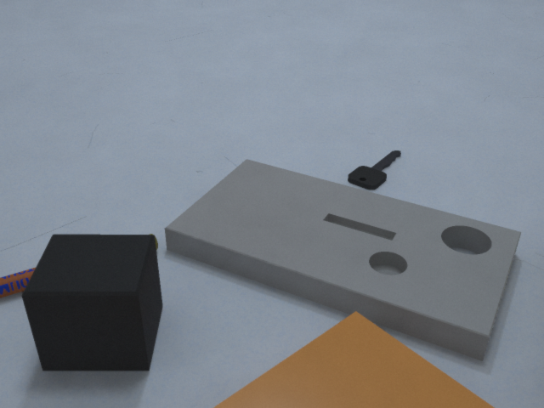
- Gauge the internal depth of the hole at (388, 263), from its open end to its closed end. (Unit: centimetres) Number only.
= 0.8
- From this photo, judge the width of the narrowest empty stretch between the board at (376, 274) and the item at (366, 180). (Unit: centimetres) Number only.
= 2.3
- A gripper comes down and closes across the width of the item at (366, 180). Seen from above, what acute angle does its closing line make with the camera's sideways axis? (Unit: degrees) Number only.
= 37
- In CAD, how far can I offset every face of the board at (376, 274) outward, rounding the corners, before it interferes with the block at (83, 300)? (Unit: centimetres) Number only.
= 3.5
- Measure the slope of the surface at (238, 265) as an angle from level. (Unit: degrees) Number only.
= 90
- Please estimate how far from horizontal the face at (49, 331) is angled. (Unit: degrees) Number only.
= 90
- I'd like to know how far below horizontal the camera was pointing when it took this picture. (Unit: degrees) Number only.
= 33
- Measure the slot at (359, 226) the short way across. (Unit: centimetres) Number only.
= 0.7
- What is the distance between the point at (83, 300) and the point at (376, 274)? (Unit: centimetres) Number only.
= 12.2
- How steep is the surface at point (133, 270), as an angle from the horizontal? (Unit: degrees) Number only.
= 0
